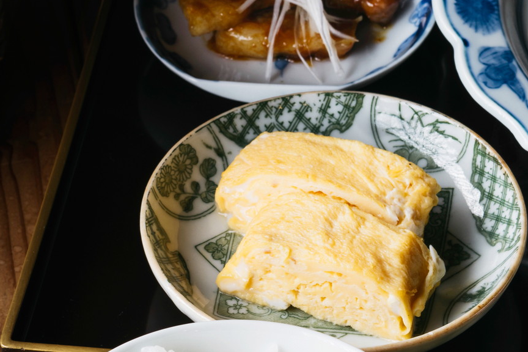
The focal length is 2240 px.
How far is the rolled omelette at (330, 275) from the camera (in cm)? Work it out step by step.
Opposite edges: (242, 236), (428, 298)
True size ≈ 7.5 cm
Size in the image = √((428 − 242)² + (298 − 236)²) = 196 px
Depth = focal length × true size ÷ size in the image = 2240 × 7.5 ÷ 196 = 85.7 cm
